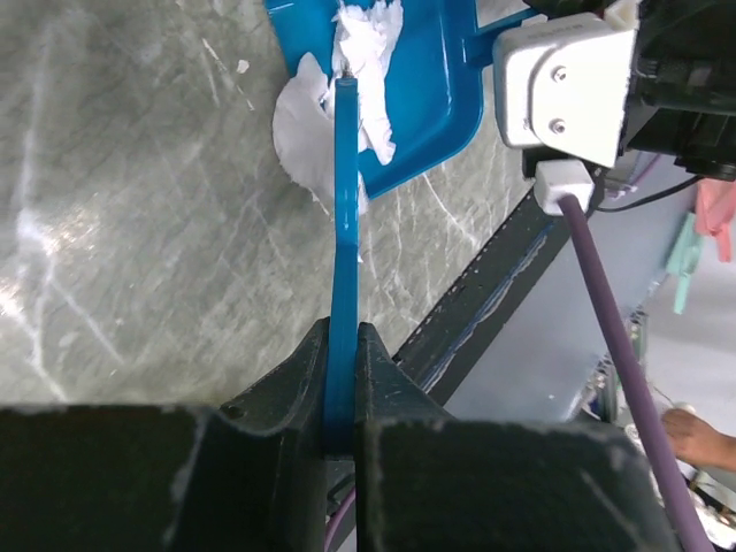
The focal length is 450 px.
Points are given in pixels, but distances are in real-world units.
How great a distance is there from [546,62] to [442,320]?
283 mm

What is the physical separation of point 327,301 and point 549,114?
0.193m

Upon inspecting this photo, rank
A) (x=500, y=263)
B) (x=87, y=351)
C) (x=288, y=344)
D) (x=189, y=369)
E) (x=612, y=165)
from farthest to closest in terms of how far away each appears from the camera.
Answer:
(x=500, y=263) → (x=288, y=344) → (x=189, y=369) → (x=87, y=351) → (x=612, y=165)

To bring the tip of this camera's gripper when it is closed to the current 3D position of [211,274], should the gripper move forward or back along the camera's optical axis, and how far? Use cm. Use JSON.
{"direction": "forward", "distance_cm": 10.3}

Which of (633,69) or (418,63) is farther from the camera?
(418,63)

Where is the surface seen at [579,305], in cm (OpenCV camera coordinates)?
(29.8, 3.7, 62.8)

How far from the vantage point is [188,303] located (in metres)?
0.249

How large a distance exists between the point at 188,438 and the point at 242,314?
249mm

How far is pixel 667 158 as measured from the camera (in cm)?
64.0

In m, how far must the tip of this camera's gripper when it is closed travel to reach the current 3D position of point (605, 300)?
0.088

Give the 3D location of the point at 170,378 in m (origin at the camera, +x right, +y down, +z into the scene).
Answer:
(-0.113, 0.058, 0.260)

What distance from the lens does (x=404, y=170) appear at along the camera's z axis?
0.297 m

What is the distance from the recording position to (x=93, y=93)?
0.187 metres

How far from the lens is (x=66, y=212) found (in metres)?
0.196

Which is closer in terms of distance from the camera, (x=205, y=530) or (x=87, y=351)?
(x=205, y=530)

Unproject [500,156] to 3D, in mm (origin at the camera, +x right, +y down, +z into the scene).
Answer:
(116, -105, 387)

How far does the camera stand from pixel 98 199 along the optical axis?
0.663 ft

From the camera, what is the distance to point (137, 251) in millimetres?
222

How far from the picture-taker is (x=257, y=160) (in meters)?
0.245

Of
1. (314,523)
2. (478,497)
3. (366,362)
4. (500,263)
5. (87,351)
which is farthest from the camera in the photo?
(500,263)

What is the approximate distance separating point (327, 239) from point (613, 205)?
45.2 cm

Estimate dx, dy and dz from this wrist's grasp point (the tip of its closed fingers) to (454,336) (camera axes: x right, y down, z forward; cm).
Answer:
(9.3, 3.9, 29.3)

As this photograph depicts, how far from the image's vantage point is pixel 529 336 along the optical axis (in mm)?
556

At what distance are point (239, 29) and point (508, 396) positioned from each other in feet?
1.714

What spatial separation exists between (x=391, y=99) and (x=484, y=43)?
0.065m

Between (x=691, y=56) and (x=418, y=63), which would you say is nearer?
(x=691, y=56)

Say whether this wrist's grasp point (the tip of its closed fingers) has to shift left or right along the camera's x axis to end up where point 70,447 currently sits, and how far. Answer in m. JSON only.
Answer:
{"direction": "left", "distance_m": 0.016}
